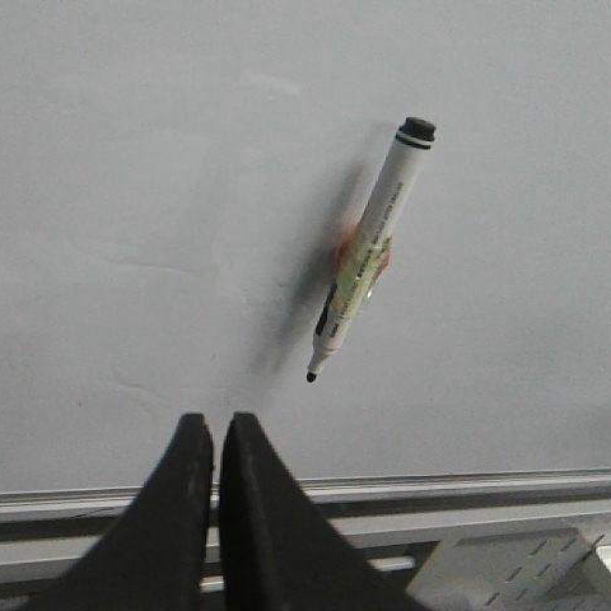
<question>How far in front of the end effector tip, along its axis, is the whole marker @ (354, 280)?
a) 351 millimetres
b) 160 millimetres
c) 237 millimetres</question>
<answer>b) 160 millimetres</answer>
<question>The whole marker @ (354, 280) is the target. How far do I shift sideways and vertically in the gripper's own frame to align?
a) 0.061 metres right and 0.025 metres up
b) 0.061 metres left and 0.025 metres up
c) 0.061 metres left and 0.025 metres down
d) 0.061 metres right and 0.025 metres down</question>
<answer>d) 0.061 metres right and 0.025 metres down</answer>
